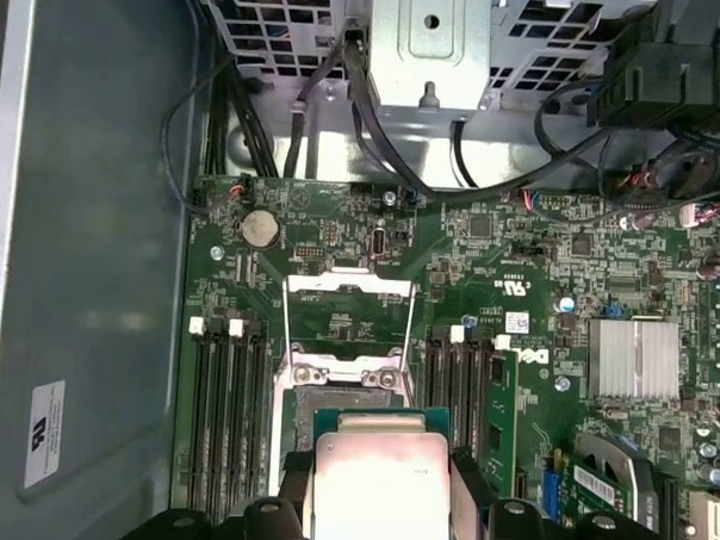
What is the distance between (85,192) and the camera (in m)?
0.155

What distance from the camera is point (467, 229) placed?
26.7cm

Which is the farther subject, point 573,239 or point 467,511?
point 573,239

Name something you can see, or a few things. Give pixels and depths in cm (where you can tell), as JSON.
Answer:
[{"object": "glossy green board", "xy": [535, 284], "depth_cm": 26.6}, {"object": "cover", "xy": [347, 279]}]

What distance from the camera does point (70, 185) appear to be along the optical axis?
14.5 centimetres

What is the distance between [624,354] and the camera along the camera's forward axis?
253 mm

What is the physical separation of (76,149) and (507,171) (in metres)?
0.225

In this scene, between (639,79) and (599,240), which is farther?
(599,240)

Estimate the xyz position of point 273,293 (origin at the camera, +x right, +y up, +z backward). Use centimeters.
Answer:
(-4.8, -1.3, -26.1)

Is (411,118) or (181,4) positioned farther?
(181,4)

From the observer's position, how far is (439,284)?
0.264 metres

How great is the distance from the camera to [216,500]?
0.248m

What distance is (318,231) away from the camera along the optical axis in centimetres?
26.5

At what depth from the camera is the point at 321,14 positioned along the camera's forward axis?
0.218 meters

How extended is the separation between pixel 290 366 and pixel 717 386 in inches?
9.34

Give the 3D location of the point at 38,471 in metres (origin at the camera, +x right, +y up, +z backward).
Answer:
(-0.099, -0.062, -0.142)

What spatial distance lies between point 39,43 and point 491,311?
227 millimetres

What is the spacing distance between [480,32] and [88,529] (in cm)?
24.7
